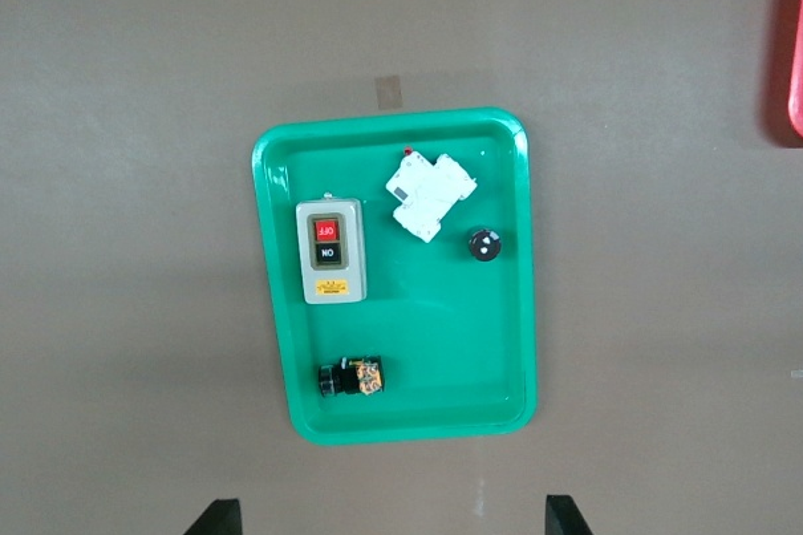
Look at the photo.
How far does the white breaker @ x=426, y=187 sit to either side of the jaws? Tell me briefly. Close to 7 mm right.
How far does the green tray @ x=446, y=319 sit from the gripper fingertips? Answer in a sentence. I'd put it at 392 mm.
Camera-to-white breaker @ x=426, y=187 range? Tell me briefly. Maybe 486 mm.
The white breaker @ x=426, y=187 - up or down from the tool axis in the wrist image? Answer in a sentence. It's up.
